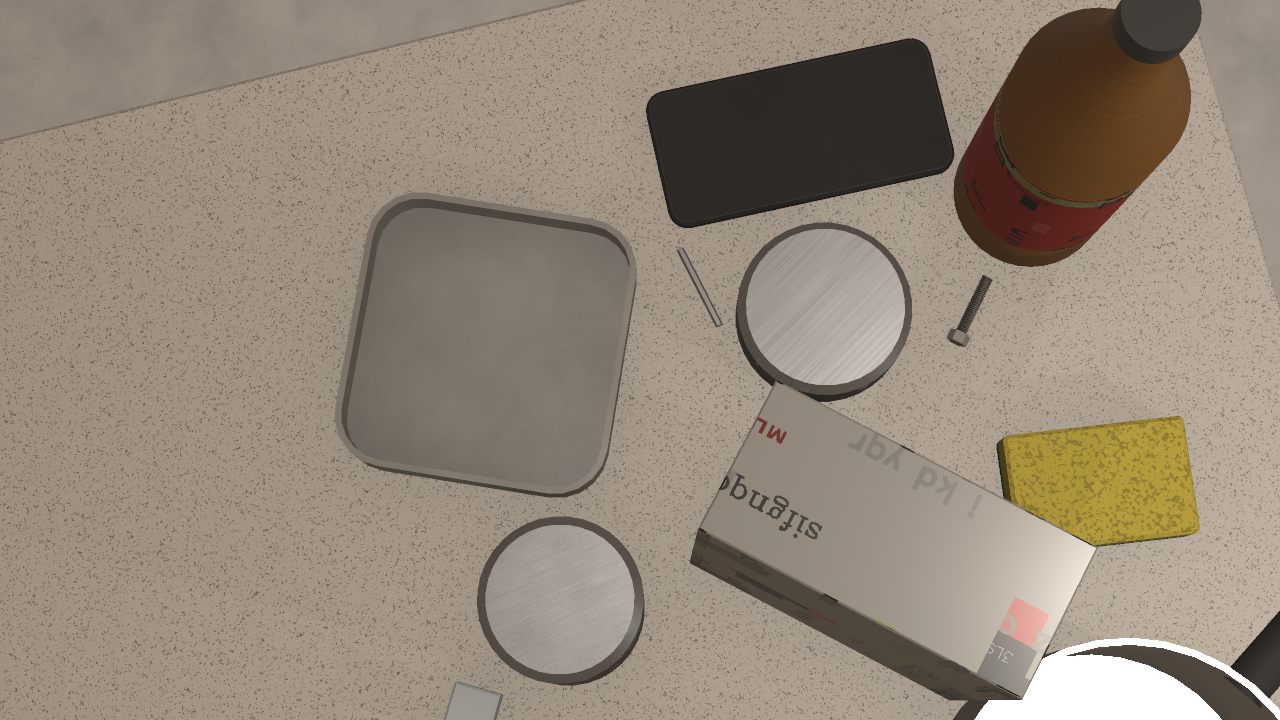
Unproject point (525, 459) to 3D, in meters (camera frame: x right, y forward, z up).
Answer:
(-0.057, 1.117, -0.049)

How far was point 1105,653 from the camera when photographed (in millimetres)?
1082

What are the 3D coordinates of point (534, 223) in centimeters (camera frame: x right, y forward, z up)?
(-5.3, 113.3, 6.8)

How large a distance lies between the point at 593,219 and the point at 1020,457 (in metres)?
0.238

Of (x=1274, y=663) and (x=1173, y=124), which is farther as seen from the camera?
(x=1274, y=663)

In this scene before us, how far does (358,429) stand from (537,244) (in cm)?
12.8

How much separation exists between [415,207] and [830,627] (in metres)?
0.298

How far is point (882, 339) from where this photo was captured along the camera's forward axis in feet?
3.583

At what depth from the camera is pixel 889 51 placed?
3.744 feet

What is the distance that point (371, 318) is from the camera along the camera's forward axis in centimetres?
112.8

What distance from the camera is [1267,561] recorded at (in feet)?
3.641

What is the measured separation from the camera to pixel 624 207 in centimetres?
113.8

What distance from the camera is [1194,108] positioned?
1144mm

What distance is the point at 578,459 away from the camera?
3.663ft

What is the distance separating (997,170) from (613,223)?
212 millimetres

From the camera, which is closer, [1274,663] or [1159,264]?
[1274,663]

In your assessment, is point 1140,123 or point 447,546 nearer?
point 1140,123
